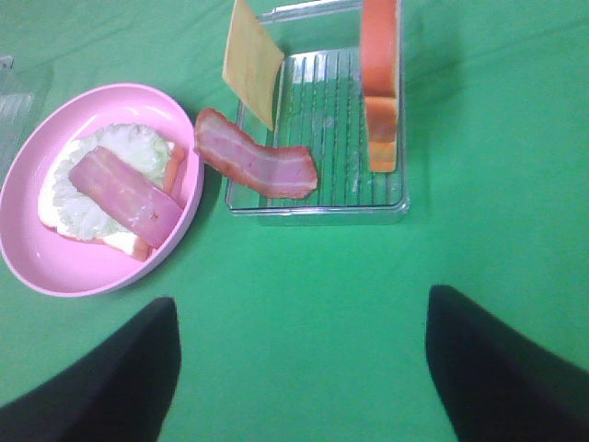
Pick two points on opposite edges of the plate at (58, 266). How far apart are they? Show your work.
True span: about 20.0 cm
Edges: (17, 277), (183, 111)
Span in pixels = sqrt((183 - 17)^2 + (277 - 111)^2) = 235 px
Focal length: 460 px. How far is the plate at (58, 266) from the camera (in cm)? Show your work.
Distance = focal length * true span / span in pixels = 460 * 20.0 / 235 = 39.1 cm
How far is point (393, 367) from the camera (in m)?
0.313
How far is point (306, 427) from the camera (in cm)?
31.6
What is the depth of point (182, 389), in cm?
35.1
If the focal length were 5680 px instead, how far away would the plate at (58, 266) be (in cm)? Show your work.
Distance = focal length * true span / span in pixels = 5680 * 20.0 / 235 = 483.4 cm
